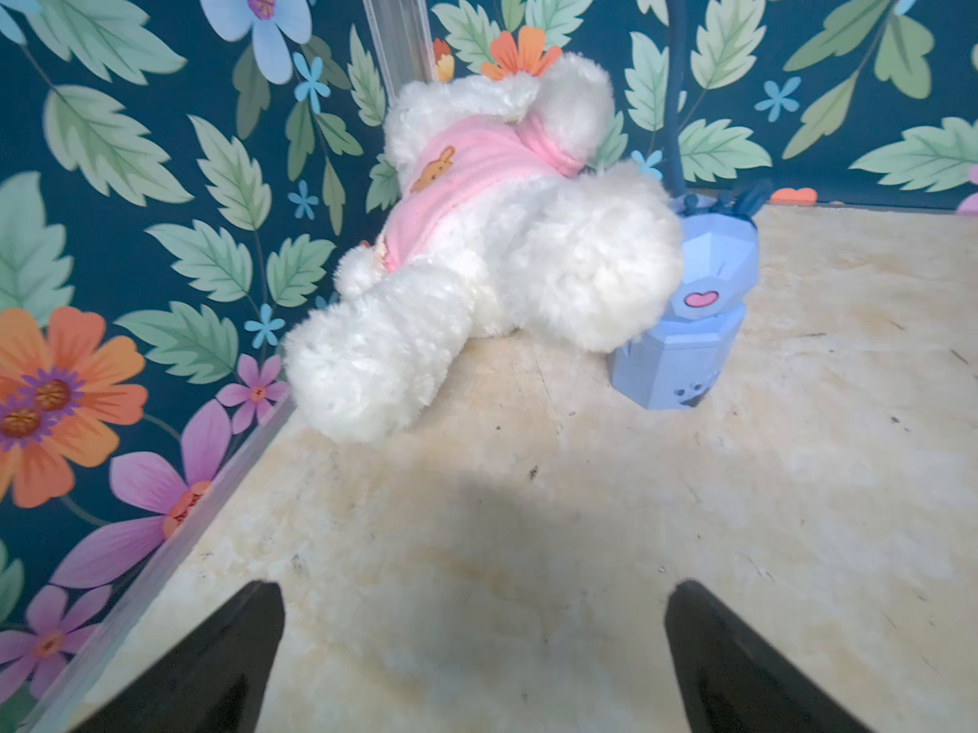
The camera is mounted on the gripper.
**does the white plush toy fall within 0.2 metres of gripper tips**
yes

